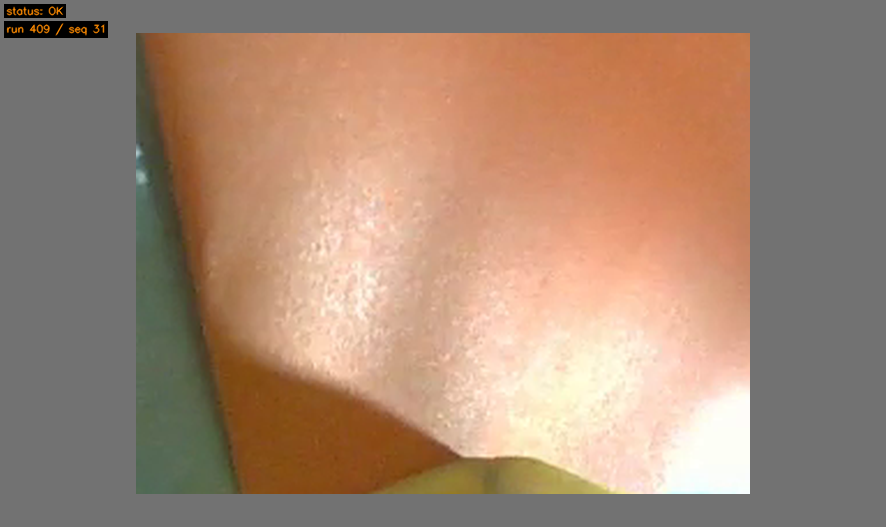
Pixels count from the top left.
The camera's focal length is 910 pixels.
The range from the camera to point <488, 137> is 76 mm.
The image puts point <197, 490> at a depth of 70 mm.
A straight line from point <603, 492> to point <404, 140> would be 37 mm long.
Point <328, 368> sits 74 mm from the camera.
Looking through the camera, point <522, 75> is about 76 mm away.
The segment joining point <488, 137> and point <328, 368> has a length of 23 mm.
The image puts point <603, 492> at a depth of 83 mm.
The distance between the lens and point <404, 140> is 70 mm.
